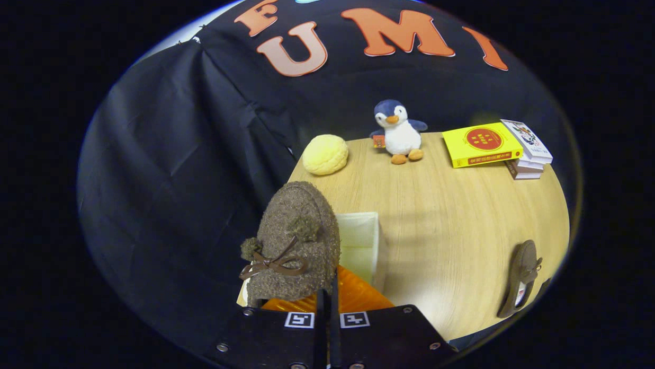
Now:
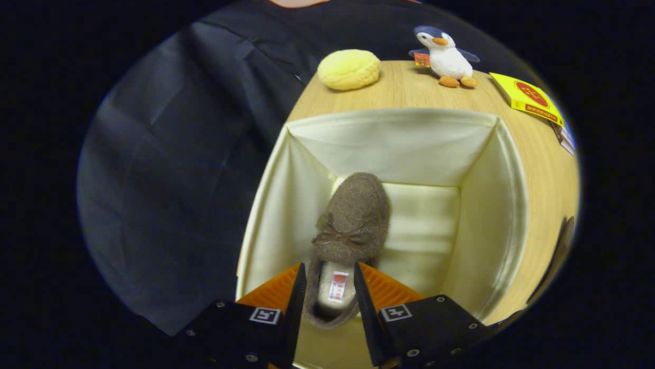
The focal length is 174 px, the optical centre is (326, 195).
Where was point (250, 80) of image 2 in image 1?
[251, 152]
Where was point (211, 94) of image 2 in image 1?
[219, 160]
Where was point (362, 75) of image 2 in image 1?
[332, 164]
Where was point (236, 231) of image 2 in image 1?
[232, 278]
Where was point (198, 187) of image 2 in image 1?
[204, 237]
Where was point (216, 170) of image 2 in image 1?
[220, 226]
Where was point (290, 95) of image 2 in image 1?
[283, 167]
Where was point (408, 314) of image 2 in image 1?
on the gripper
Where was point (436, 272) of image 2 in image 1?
hidden
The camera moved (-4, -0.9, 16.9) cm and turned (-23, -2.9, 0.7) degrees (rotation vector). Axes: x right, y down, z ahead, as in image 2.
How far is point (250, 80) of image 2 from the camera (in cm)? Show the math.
Match in image 1: (251, 152)
Lens distortion: too large to triangulate
Depth ≈ 57.0 cm
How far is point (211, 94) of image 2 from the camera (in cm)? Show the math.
Match in image 1: (219, 160)
Lens distortion: too large to triangulate
Depth ≈ 46.3 cm
